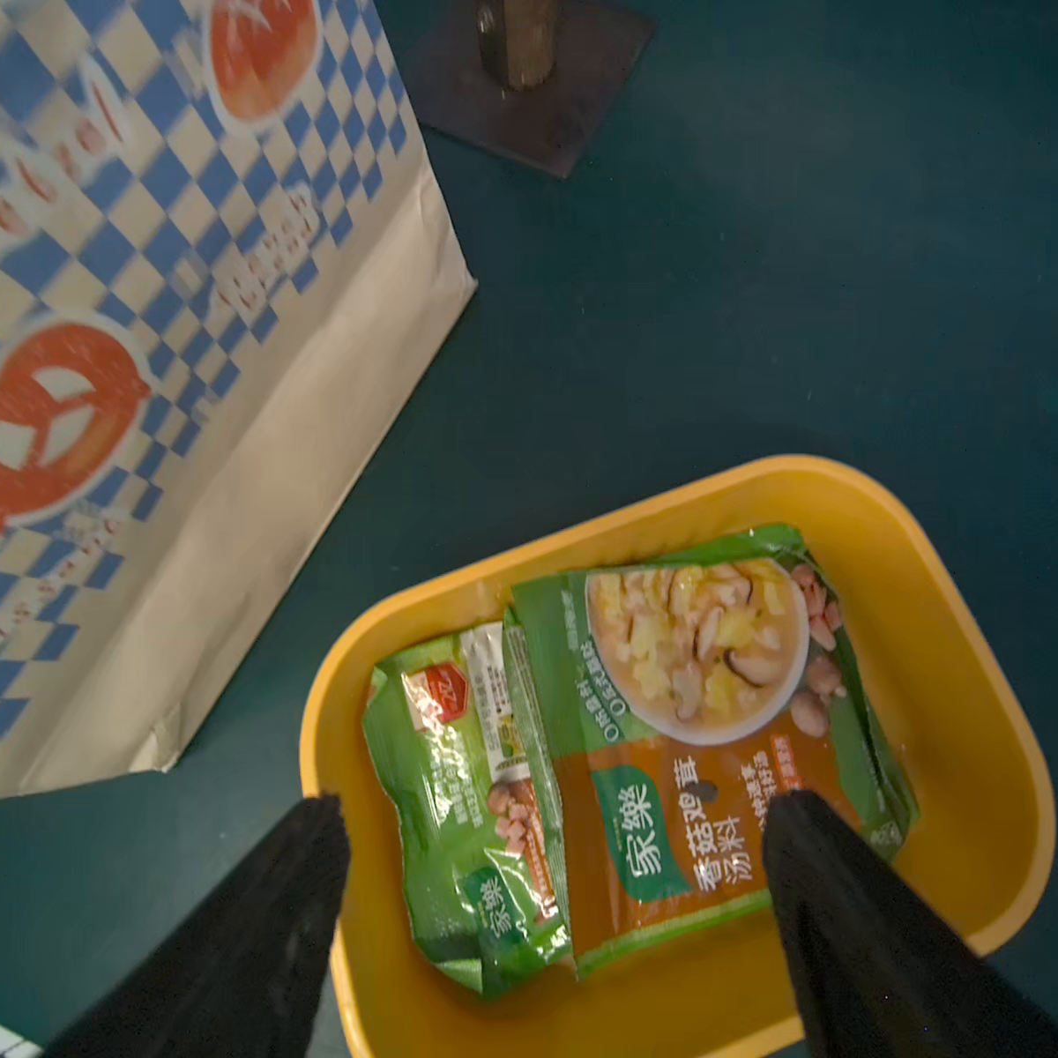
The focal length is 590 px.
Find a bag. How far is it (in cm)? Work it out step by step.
Position in the image: (698, 707)
Edge pixels: (540, 784), (856, 664)
Size in the image = √((856 - 540)² + (784 - 664)²) = 338 px
Physical size ≈ 13.9 cm
Depth = focal length · physical size / size in the image = 590 · 13.9 / 338 = 24.3 cm
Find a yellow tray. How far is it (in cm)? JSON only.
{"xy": [698, 997], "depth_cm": 20.0}
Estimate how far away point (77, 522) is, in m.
0.175
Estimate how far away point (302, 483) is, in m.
0.276
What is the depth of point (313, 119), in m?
0.194
